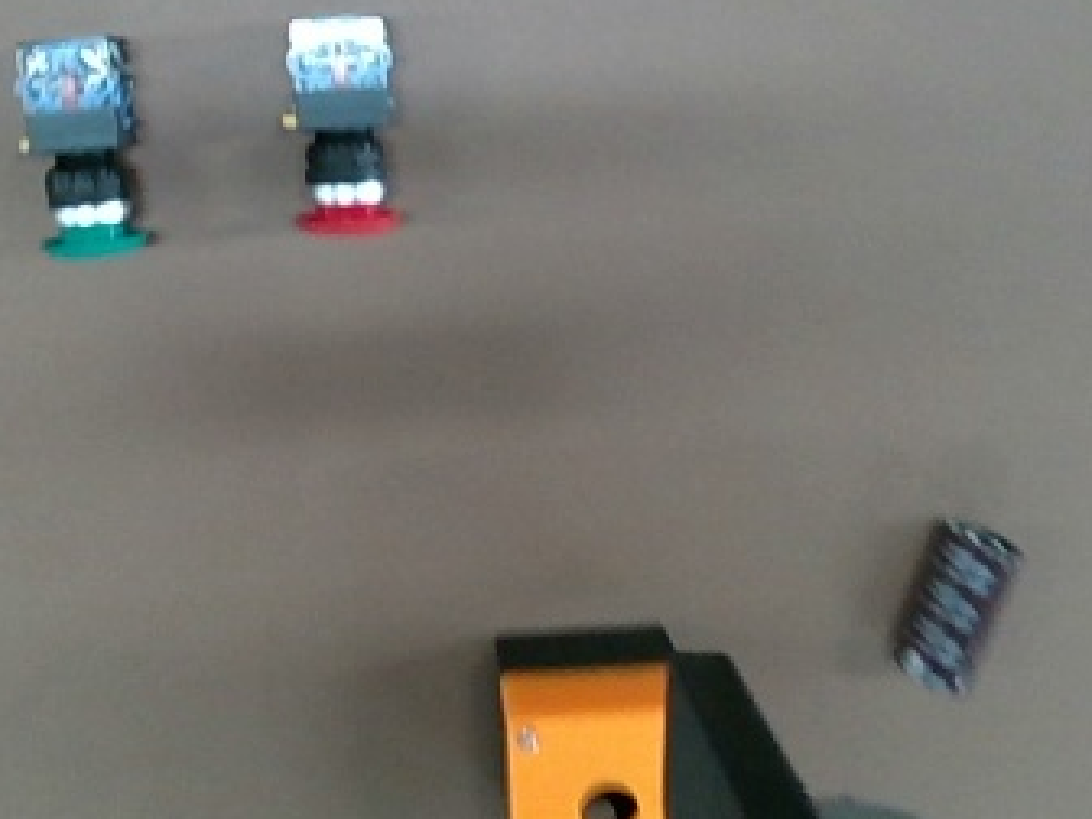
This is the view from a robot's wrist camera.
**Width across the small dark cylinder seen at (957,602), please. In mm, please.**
34 mm

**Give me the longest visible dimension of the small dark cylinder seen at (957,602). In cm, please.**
6.6 cm

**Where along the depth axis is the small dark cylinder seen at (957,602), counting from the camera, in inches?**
19.2 in

